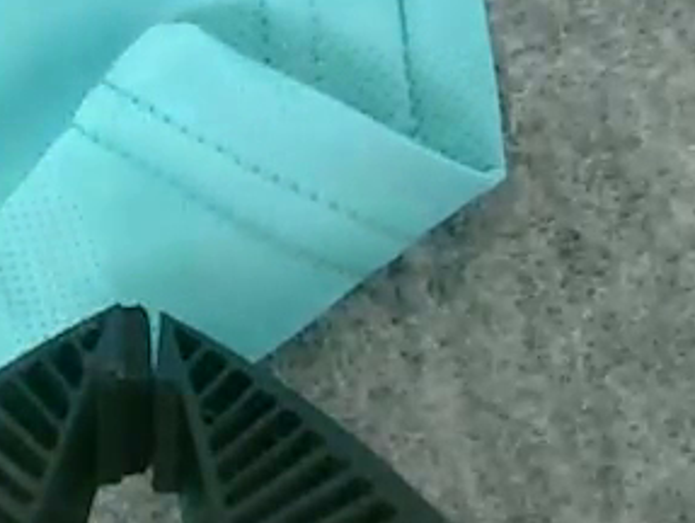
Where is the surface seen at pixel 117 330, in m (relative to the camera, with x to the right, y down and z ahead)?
(-0.025, 0.008, 0.117)

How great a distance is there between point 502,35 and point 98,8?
5.2 centimetres

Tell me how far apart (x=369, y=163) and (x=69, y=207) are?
1.46 inches

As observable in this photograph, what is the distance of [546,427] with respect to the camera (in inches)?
5.53

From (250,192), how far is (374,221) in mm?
16

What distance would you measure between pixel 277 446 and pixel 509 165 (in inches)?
2.26

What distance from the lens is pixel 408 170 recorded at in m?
0.14

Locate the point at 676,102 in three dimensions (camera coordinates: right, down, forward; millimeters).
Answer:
(42, -20, 144)

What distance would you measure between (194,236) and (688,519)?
69mm

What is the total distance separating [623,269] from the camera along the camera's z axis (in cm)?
14.2

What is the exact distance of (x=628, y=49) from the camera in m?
0.14

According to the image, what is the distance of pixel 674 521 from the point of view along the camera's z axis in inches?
5.55

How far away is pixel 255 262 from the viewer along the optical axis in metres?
0.14

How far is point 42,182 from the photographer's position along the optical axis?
12.8 centimetres

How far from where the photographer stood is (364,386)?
139mm

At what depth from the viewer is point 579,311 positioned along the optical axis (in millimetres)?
142

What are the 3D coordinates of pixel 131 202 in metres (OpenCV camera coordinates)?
(-0.026, -0.007, 0.128)
